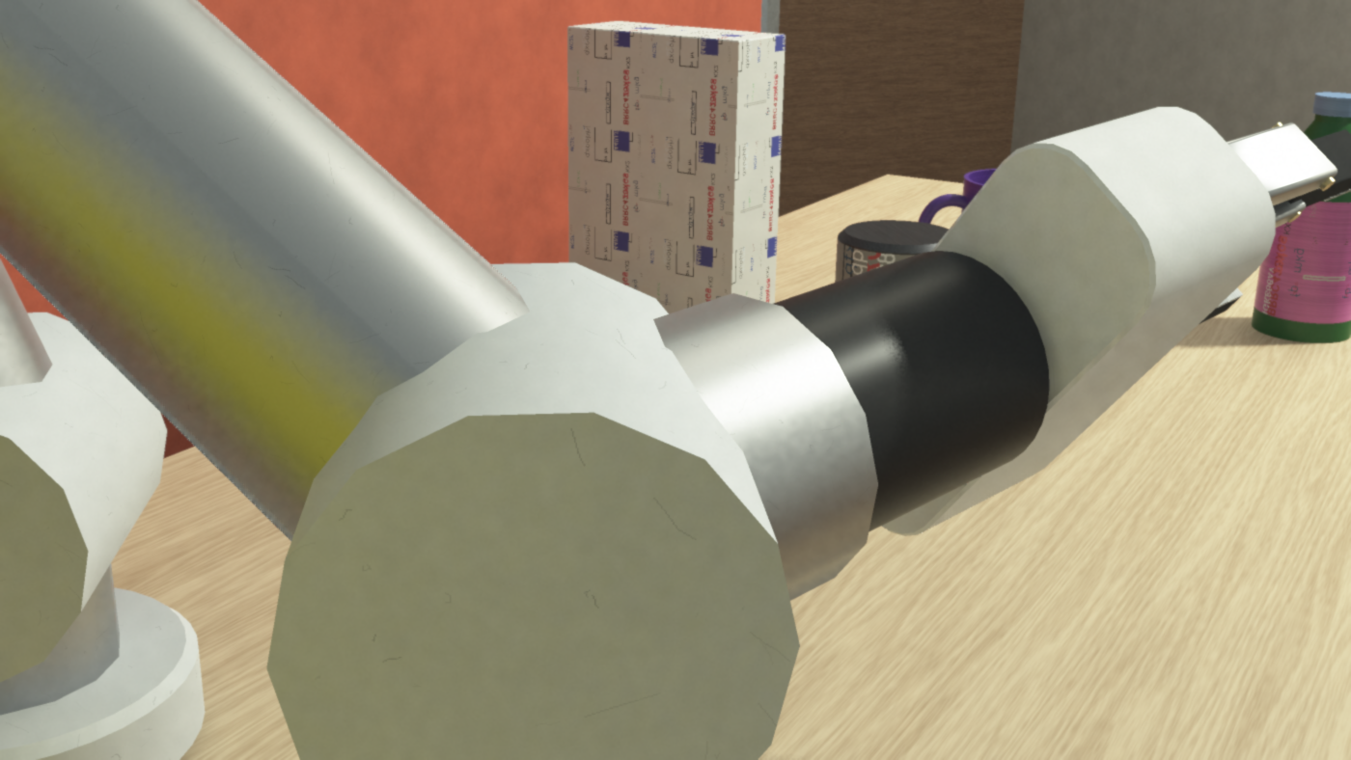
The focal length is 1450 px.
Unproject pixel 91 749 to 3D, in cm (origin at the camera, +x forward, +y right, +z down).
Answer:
(48.5, -19.5, 12.4)

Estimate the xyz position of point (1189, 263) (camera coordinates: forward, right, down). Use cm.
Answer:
(36.5, 12.9, -2.9)

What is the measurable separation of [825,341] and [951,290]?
1.92 inches

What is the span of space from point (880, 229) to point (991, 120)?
3992 mm

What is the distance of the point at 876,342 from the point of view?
0.35 m

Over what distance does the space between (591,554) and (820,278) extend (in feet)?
3.11

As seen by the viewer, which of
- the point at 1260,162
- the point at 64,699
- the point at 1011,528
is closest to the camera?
the point at 1260,162

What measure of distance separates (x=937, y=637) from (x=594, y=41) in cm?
50.9

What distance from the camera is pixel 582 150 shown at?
1.00 m

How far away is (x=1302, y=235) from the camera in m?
1.03

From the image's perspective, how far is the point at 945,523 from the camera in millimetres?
738

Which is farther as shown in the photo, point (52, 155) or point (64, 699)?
point (64, 699)

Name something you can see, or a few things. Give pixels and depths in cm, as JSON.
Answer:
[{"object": "bottle", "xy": [1310, 257], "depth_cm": 102.7}]

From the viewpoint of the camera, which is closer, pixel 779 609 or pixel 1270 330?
pixel 779 609

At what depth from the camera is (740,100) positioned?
921mm

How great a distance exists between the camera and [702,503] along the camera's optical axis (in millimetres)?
264

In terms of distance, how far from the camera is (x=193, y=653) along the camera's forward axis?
0.54 meters

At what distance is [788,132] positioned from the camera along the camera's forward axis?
14.419ft
